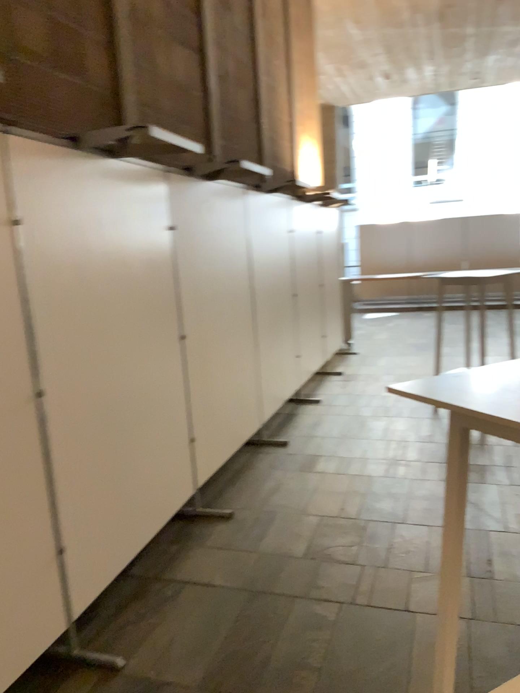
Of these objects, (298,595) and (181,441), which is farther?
(181,441)

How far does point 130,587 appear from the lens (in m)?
2.70

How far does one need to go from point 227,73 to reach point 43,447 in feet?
10.5

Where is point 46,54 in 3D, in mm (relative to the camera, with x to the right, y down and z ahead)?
(-910, -1218, 2490)

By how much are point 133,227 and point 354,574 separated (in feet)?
6.23

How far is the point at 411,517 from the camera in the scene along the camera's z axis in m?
3.20

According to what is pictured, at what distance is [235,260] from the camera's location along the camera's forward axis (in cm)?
399

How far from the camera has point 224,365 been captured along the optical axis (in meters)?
3.86

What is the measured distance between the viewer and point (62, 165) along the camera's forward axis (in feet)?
7.34

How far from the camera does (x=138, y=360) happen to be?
277cm

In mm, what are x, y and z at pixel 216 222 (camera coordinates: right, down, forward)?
(-269, -746, 3713)

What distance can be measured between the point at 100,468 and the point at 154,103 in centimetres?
221

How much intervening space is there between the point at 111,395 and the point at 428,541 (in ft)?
5.68

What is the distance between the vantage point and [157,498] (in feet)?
9.80

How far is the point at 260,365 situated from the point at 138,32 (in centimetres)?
230

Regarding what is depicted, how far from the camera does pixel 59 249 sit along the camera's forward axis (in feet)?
7.19

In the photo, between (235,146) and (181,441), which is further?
(235,146)

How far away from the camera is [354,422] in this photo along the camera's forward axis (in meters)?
4.90

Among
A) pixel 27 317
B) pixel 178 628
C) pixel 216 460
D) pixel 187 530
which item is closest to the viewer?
pixel 27 317

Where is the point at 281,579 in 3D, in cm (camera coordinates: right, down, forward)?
(10, 110, 267)

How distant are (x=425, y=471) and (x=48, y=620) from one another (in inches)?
98.4

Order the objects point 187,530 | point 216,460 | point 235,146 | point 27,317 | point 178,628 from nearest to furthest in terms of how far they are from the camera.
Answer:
1. point 27,317
2. point 178,628
3. point 187,530
4. point 216,460
5. point 235,146

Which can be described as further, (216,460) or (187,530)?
(216,460)
